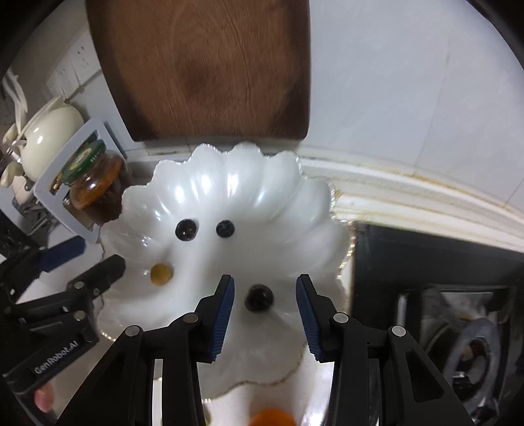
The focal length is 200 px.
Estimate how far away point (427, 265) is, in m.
0.192
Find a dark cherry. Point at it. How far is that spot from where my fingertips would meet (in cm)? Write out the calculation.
Where the fingertips would meet: pixel (266, 281), depth ≈ 12.9 cm
Dark cherry: pixel (259, 299), depth ≈ 18.4 cm
Forward = object depth - fingertip depth = 18.4 - 12.9 = 5.5 cm
Right of the fingertips ≈ -0.6 cm
Down from the fingertips ≈ 3.4 cm
Distance = sqrt(forward^2 + right^2 + down^2) = sqrt(5.5^2 + (-0.6)^2 + 3.4^2) = 6.5 cm
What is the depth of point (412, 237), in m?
0.216
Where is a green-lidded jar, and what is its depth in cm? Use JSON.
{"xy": [97, 176], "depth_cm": 18.7}
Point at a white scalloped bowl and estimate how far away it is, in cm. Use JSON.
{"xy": [288, 234], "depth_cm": 23.3}
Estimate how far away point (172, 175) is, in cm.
25.2
